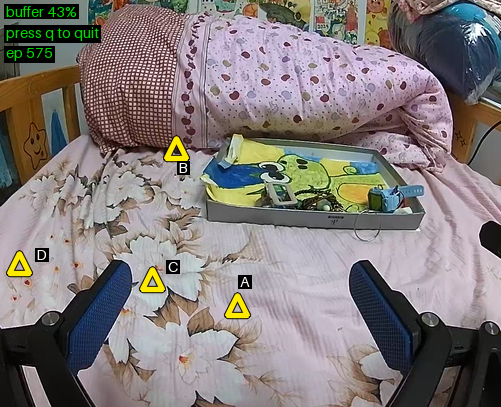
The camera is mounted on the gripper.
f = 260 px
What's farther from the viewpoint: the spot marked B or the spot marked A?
The spot marked B
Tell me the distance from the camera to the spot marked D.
223mm
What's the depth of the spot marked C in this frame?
262mm
